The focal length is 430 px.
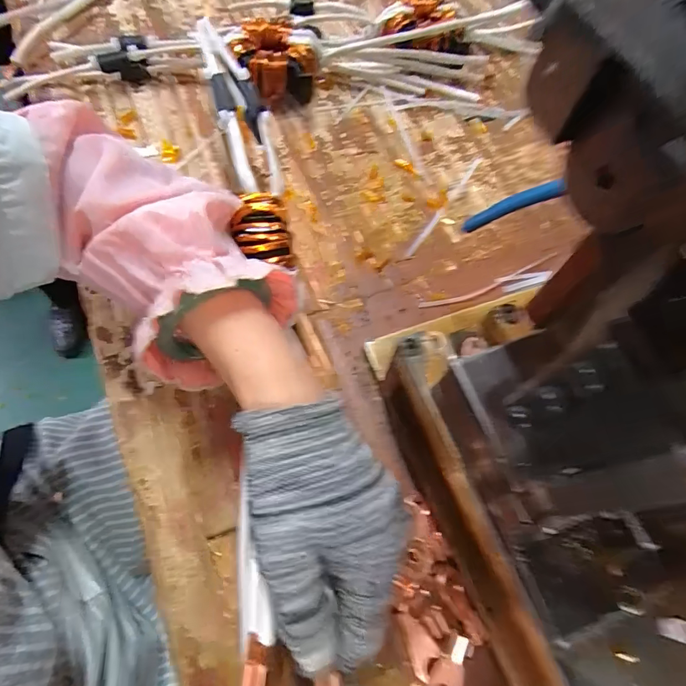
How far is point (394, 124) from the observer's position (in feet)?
1.507

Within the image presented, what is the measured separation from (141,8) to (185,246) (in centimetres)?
47.4

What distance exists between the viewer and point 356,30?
1.656ft

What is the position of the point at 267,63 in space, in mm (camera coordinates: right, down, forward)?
(-76, -281, 434)

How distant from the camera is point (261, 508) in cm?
18.2

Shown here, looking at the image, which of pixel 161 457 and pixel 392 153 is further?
pixel 392 153

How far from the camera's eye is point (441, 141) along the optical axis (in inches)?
17.78

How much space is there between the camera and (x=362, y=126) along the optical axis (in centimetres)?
45.5

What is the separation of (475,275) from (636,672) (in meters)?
0.287

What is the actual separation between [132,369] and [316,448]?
0.201 meters

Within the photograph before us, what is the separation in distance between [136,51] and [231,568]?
19.02 inches

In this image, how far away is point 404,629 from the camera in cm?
26.9

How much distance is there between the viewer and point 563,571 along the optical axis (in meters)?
0.205

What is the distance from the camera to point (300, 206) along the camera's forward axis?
1.343 feet

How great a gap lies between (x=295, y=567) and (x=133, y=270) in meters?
0.167

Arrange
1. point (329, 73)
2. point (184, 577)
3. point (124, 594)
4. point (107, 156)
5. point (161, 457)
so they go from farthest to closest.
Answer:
1. point (329, 73)
2. point (124, 594)
3. point (161, 457)
4. point (184, 577)
5. point (107, 156)

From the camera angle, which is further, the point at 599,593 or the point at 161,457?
the point at 161,457

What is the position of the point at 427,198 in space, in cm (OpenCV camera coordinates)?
(8.3, -14.2, 42.4)

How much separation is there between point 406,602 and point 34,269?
298mm

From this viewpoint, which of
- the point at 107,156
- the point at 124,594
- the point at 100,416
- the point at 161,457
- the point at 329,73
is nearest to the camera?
the point at 107,156

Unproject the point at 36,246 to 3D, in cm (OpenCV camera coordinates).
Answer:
(-17.4, -5.5, 24.5)

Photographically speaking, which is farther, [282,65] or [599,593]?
[282,65]

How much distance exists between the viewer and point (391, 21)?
47.5cm
